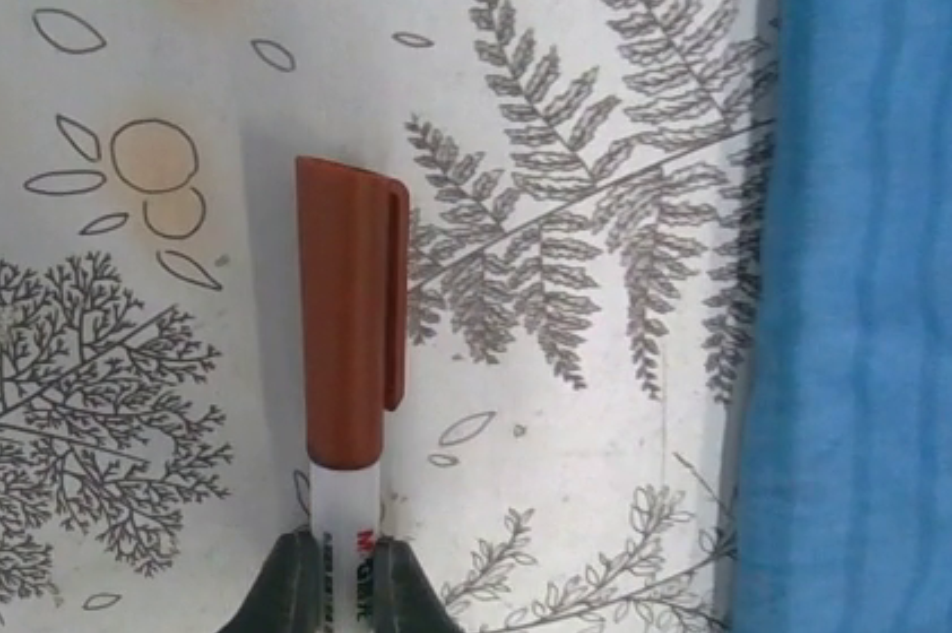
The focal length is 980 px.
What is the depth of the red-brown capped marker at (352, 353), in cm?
13.7
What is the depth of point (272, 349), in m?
0.14
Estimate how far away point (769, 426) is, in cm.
14.9
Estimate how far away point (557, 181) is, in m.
0.14
